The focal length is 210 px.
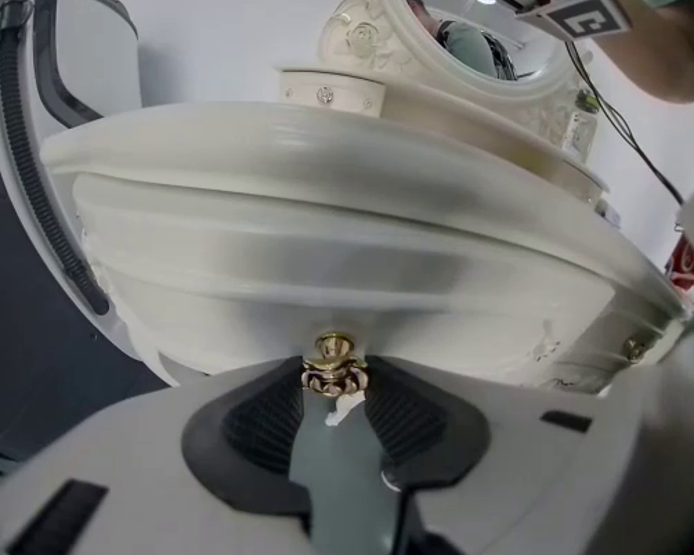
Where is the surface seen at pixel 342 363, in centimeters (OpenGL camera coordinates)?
(-0.2, -4.1, -9.6)

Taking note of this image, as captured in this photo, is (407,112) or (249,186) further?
(407,112)

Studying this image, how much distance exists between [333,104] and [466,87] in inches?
11.75

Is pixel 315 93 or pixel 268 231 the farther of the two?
pixel 315 93

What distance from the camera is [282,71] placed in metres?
0.236

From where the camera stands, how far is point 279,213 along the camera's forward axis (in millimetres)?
73

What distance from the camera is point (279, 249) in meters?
0.077

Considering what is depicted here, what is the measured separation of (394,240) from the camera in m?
0.078

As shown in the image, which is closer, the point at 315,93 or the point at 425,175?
the point at 425,175

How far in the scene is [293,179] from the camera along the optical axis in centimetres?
6.8

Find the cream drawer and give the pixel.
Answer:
[306, 269]

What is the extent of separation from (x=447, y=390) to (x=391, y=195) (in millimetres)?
75

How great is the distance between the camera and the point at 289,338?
0.099 m

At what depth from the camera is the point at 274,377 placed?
79mm

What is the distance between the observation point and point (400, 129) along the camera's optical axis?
0.208ft

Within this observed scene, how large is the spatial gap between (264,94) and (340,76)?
223 millimetres

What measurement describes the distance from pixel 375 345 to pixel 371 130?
93 mm

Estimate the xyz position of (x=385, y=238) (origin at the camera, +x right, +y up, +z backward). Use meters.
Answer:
(0.014, 0.014, -0.077)
